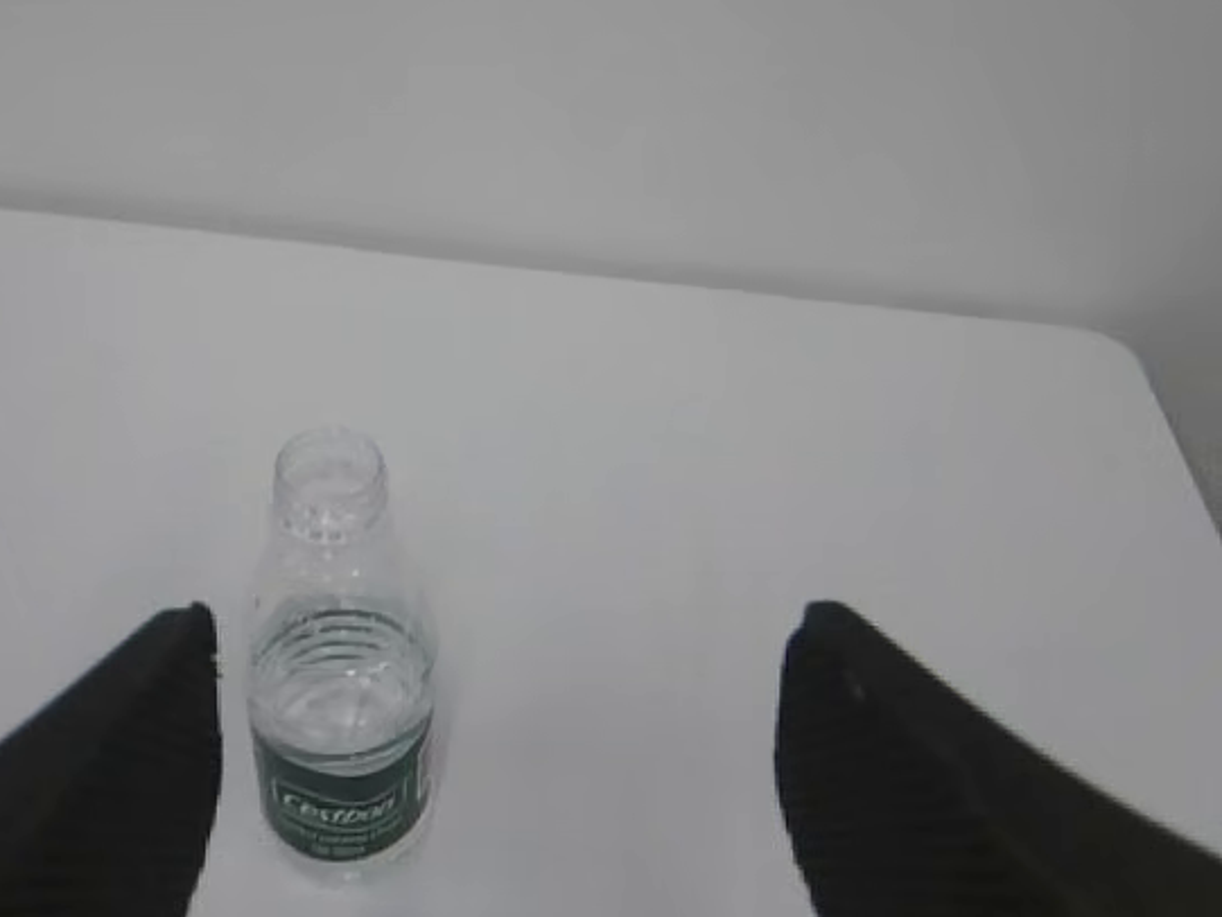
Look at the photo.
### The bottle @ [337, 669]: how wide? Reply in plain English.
Close to 2.1 inches.

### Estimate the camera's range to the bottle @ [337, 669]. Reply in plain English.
It's 12.3 inches away.

